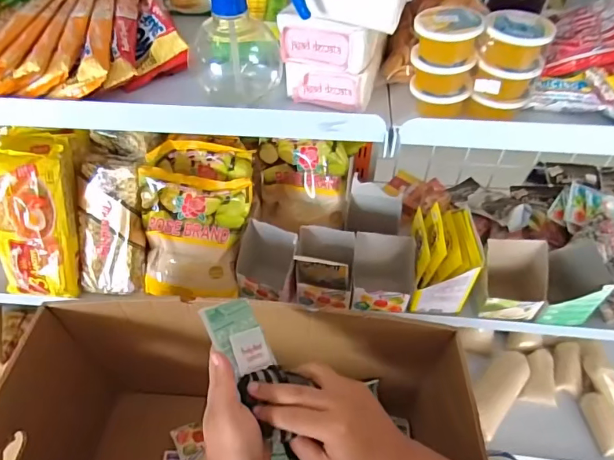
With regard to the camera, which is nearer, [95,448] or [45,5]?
[45,5]

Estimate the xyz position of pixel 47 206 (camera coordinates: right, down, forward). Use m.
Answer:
(-0.374, -0.034, 0.629)

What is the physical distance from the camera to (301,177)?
0.733 m

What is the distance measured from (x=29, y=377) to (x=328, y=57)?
47.9 centimetres

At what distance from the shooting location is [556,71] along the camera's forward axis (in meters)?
0.428

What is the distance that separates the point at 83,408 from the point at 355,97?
546 mm

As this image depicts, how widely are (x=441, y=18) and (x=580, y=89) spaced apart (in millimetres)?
162

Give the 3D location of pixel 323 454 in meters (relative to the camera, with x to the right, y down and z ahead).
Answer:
(0.014, 0.197, 0.388)

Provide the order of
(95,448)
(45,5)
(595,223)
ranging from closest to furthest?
(45,5), (95,448), (595,223)

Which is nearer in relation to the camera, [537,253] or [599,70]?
[599,70]

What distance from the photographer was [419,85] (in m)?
0.420

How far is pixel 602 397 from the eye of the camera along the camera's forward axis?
100.2 centimetres

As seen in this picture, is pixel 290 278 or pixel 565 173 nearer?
pixel 290 278

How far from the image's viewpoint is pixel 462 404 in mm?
476

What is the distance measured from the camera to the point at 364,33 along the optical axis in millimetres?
398

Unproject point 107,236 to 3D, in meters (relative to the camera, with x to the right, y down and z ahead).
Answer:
(-0.307, 0.009, 0.674)

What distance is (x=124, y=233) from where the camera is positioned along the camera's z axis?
0.666 m

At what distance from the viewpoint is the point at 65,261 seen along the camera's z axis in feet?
2.157

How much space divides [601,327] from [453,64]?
490 mm

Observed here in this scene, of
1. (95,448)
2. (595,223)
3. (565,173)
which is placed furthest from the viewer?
(565,173)

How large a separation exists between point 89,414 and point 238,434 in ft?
1.208

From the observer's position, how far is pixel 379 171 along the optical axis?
87.0 centimetres

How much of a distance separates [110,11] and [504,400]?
41.44 inches
